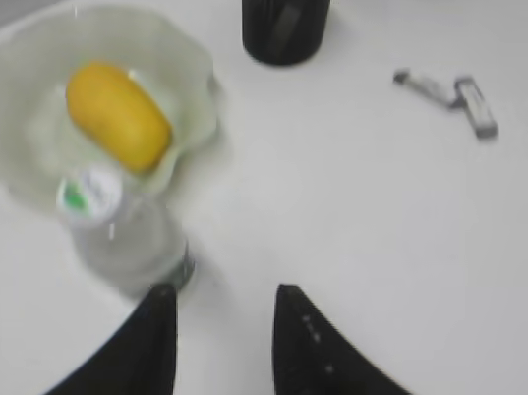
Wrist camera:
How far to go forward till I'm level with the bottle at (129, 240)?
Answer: 123 millimetres
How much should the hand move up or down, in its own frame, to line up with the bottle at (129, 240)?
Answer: 37 millimetres down
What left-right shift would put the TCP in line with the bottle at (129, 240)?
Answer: 47 millimetres left
